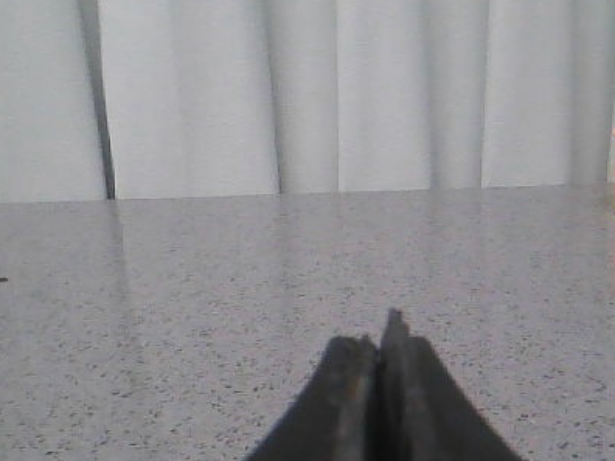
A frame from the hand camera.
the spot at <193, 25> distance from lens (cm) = 67.9
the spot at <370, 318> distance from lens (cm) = 43.4
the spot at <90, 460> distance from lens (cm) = 31.9
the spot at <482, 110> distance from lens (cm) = 69.8
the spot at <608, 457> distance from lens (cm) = 28.9
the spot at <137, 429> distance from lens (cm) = 33.9
